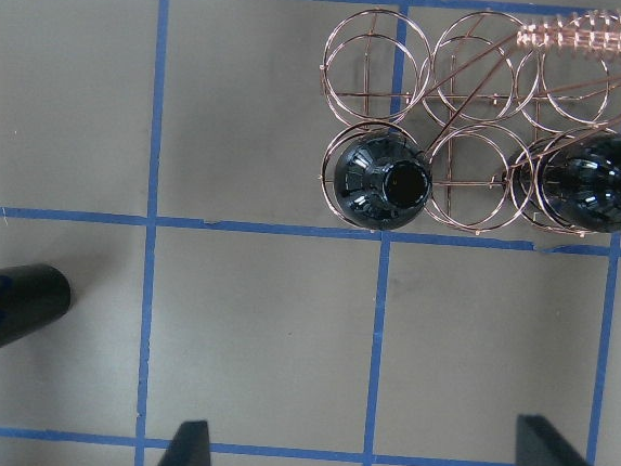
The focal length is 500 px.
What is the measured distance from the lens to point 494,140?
508 mm

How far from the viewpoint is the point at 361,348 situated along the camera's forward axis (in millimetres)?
525

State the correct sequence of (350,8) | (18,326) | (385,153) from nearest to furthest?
(385,153)
(18,326)
(350,8)

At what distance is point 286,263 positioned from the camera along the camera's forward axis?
524mm

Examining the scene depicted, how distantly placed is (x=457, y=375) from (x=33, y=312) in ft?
1.377

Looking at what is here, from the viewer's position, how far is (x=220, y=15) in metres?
0.512

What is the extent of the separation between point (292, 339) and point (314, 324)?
0.029m

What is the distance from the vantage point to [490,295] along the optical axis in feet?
1.696

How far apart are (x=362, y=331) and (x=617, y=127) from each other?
336mm

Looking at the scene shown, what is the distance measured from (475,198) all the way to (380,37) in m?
0.189

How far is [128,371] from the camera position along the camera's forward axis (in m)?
0.537

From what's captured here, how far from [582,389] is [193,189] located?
46.1 cm

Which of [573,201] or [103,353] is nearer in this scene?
[573,201]

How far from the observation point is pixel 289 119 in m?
0.516

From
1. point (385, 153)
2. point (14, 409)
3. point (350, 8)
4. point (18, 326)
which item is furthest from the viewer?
point (14, 409)

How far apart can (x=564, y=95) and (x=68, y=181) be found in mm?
517

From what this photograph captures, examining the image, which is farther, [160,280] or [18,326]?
[160,280]

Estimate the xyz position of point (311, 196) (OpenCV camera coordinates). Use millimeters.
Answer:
(1, -38, 519)

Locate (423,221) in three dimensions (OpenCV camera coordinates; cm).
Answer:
(11.7, -1.2, 51.5)

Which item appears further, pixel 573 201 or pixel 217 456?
pixel 217 456

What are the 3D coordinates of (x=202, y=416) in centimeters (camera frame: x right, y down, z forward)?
(-11.6, 19.7, 53.6)

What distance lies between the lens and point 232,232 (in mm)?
524

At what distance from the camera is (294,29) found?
510 mm
